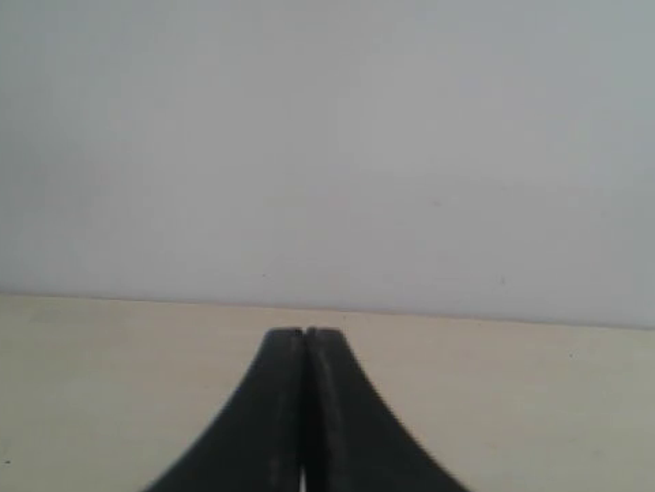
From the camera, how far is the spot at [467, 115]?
By my estimate, the spot at [467, 115] is 62.8 cm from the camera.
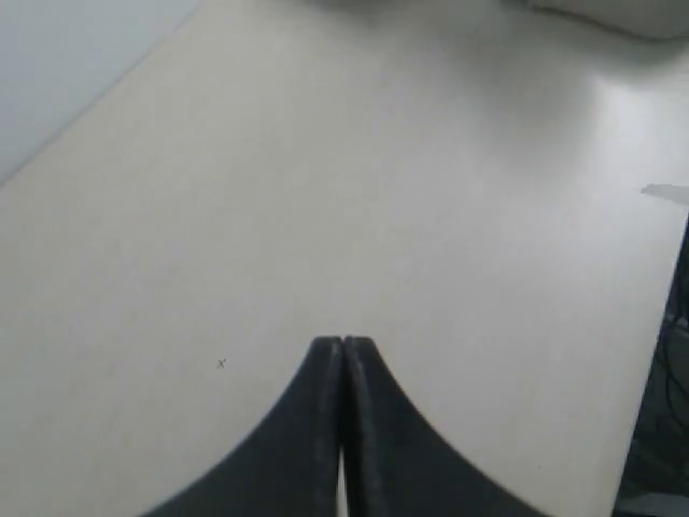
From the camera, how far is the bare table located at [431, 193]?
By my estimate, the bare table located at [431, 193] is 54.2 cm from the camera.
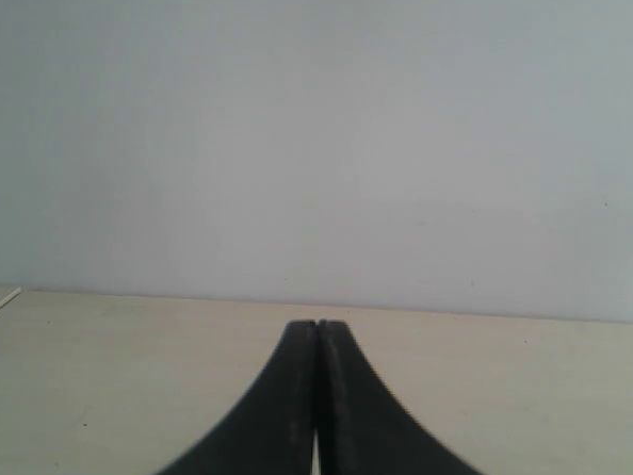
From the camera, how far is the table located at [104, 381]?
By my estimate, the table located at [104, 381] is 53.2 cm from the camera.
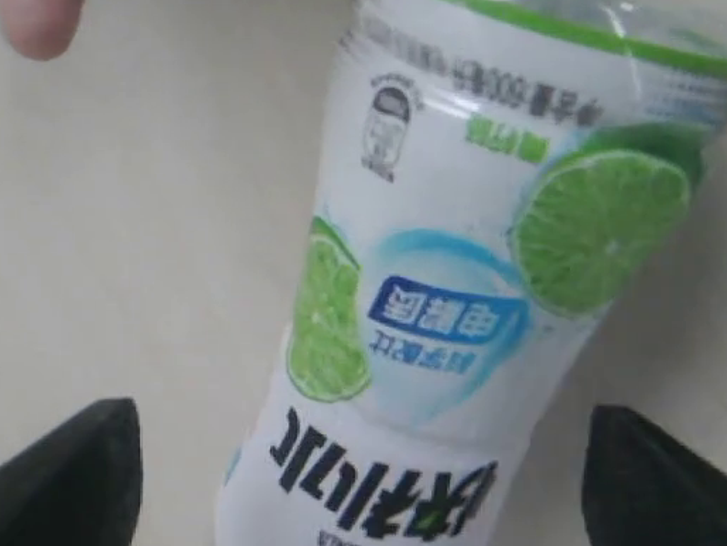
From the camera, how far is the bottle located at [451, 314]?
By my estimate, the bottle located at [451, 314] is 11.7 cm from the camera.
